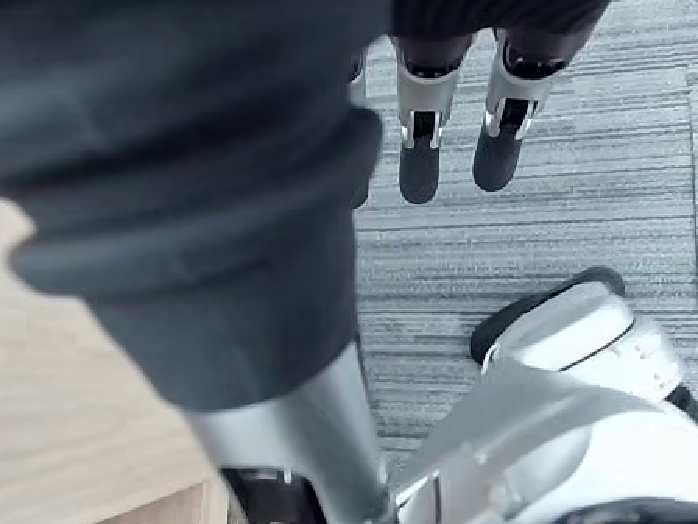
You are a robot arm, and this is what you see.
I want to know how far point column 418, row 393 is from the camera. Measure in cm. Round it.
61 cm
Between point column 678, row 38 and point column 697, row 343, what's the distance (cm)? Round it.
40 cm
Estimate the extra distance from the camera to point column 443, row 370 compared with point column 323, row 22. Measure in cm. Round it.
56 cm
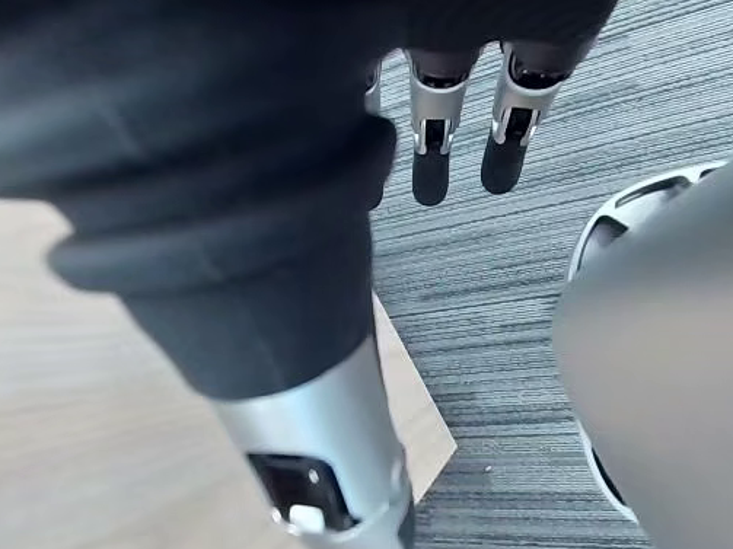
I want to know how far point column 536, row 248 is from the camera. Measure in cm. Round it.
59 cm
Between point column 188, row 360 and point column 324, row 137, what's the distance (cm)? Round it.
3 cm
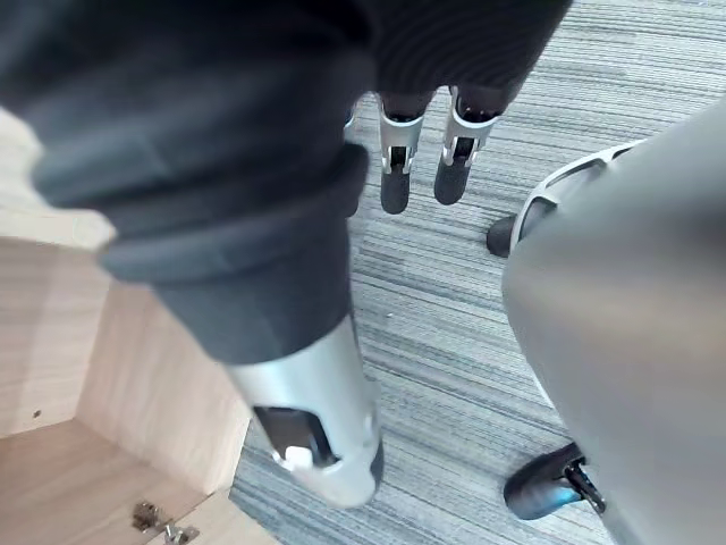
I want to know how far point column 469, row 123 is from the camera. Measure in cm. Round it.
13 cm
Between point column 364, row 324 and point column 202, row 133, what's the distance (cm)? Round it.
60 cm
